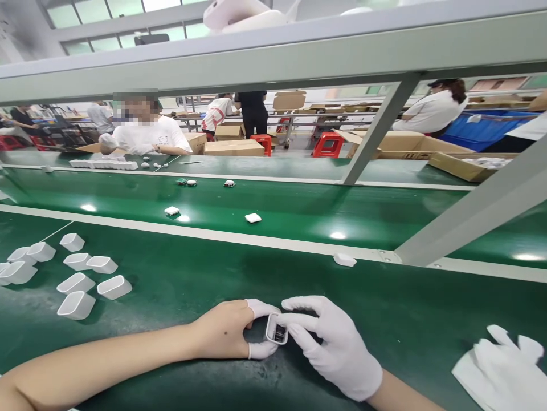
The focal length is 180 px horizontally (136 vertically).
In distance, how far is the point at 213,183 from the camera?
2.443 ft

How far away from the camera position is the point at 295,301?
27.7cm

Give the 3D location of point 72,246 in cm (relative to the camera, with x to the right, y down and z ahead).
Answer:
(-47.5, 13.2, 31.6)

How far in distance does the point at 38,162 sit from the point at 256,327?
7.510ft

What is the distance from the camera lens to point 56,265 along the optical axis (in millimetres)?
289

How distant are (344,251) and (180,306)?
0.385 meters

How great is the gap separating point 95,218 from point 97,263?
0.897 ft

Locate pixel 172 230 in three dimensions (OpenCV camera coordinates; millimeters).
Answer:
(-274, 91, 445)

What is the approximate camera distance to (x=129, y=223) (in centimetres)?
44.3

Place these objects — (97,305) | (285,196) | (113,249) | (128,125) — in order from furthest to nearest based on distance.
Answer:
(128,125) > (285,196) > (113,249) > (97,305)

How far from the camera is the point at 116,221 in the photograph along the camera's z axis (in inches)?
17.29

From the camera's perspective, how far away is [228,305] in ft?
0.857

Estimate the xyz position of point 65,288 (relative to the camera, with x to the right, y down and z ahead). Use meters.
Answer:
(-0.361, 0.197, 0.227)

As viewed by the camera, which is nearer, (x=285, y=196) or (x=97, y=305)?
(x=97, y=305)

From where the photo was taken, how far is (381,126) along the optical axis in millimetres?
662

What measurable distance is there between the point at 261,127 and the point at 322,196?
2.766 metres

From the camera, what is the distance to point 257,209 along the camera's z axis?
1.954 ft

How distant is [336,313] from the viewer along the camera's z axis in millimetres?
276

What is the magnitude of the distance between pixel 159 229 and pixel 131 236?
0.253ft

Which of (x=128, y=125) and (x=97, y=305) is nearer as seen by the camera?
(x=97, y=305)

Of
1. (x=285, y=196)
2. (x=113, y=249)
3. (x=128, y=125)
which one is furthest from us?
(x=128, y=125)

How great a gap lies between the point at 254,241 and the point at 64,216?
62.3 centimetres

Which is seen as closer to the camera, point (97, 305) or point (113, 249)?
point (97, 305)
